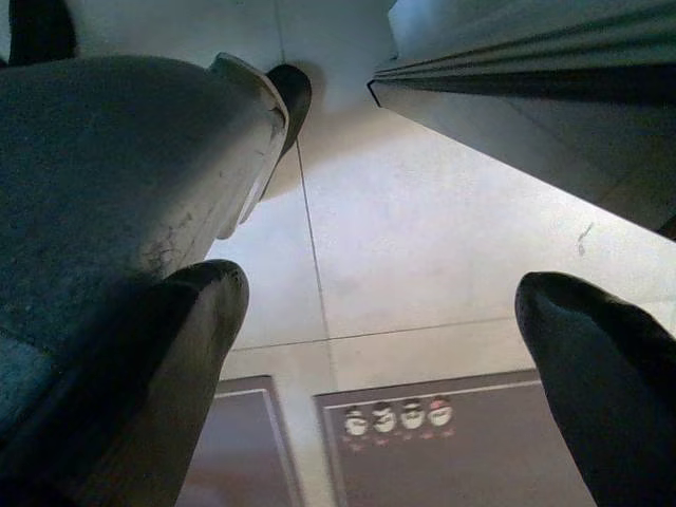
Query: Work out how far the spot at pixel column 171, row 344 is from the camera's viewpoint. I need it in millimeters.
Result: The distance between the lens and the spot at pixel column 171, row 344 is 65 millimeters.
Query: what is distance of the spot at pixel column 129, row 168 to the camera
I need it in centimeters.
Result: The estimated depth of the spot at pixel column 129, row 168 from the camera is 10.0 centimeters.
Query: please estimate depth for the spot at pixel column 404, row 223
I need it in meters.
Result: The spot at pixel column 404, row 223 sits 0.604 meters from the camera.
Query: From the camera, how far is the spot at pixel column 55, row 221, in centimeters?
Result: Relative to the camera, the spot at pixel column 55, row 221 sits at a depth of 8.2 centimeters.
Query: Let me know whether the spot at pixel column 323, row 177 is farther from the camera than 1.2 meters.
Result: No
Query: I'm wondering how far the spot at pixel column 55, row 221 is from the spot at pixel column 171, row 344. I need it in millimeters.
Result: The spot at pixel column 55, row 221 lies at a distance from the spot at pixel column 171, row 344 of about 39 millimeters.
